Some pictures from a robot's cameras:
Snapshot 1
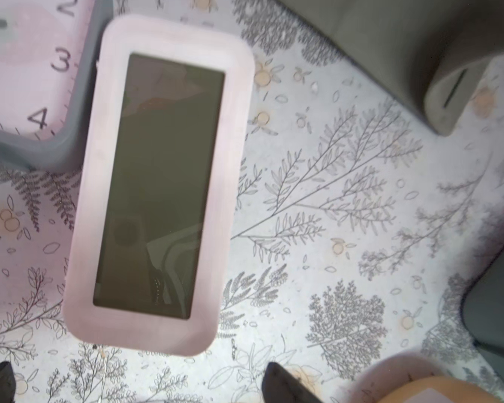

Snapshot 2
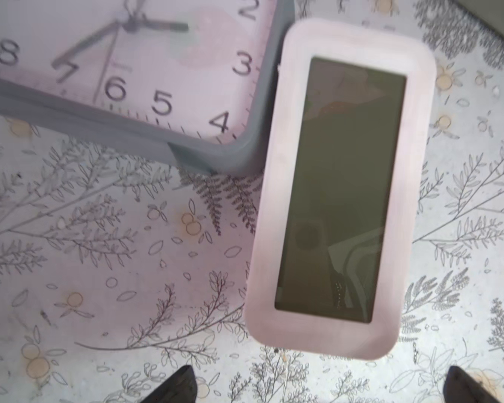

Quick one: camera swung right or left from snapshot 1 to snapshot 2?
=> left
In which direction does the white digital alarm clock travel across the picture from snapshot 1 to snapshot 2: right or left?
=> right
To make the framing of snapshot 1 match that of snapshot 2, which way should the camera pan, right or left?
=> left
